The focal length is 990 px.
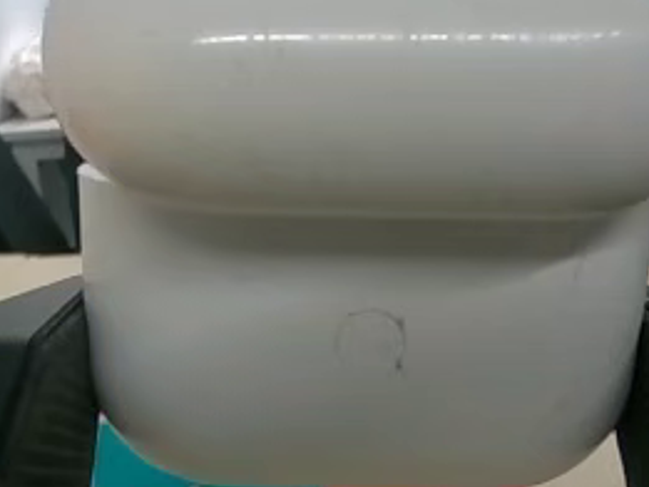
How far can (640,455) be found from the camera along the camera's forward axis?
3.61 inches

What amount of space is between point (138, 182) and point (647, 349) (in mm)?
49

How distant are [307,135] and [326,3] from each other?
1.0 cm

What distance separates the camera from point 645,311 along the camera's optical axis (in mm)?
92

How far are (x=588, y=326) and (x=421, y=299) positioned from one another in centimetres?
1.5

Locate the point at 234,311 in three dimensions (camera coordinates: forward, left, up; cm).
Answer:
(8.4, 0.8, -0.6)

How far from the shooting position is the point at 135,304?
0.09 m

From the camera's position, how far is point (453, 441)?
9.0 centimetres

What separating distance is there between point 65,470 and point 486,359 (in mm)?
37

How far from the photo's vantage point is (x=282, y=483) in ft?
0.31

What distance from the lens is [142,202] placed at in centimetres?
8.3

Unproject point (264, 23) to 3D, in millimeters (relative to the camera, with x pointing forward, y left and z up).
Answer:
(74, 5, 17)

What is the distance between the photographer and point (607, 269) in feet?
0.28

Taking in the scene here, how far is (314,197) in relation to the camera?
0.255 feet

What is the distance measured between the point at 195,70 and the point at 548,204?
30 mm

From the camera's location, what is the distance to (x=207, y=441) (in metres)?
0.09

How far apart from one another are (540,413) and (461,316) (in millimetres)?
12

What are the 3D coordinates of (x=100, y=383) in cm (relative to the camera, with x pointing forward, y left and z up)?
(9.1, 2.1, -1.3)
